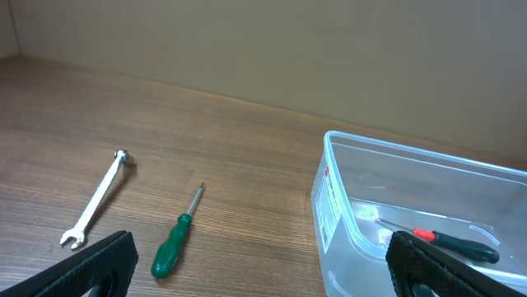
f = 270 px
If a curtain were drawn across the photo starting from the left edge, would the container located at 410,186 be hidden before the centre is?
no
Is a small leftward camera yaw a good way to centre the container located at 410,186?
no
